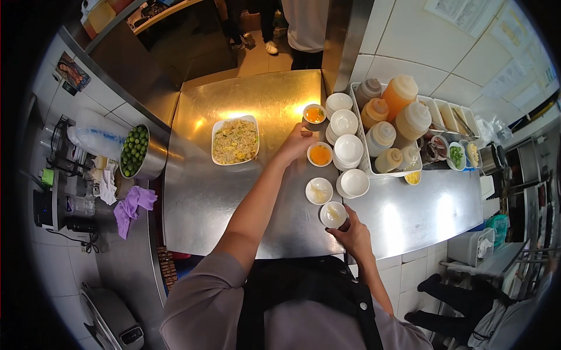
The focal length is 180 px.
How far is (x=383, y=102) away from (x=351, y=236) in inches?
12.97

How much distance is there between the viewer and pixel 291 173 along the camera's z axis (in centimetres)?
56.0

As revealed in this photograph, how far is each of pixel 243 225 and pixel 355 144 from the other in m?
0.321

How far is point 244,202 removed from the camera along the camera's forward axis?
370mm

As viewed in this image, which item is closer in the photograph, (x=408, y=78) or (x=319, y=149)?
(x=408, y=78)

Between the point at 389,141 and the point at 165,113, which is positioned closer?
the point at 389,141

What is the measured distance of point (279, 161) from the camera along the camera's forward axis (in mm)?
402

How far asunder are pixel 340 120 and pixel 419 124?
206mm

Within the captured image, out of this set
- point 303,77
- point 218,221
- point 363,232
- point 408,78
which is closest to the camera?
point 408,78

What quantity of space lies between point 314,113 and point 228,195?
35.9cm

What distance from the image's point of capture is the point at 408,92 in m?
0.325

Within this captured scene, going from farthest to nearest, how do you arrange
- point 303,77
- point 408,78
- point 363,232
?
point 303,77, point 363,232, point 408,78

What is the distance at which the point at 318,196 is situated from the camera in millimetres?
484

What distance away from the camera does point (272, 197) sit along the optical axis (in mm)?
409

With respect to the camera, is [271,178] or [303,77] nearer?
[271,178]

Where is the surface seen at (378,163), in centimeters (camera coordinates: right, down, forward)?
(20.8, -2.0, 42.5)

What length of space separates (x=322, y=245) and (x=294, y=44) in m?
1.058

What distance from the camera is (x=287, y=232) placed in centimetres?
48.6

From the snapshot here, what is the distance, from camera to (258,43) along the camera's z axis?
6.039ft

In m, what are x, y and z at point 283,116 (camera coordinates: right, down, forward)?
(-0.041, -0.175, 0.552)

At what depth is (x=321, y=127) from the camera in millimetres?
552

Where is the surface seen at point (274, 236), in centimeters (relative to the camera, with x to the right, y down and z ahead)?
(-6.3, 18.5, 49.0)

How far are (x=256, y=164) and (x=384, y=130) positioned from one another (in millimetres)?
365
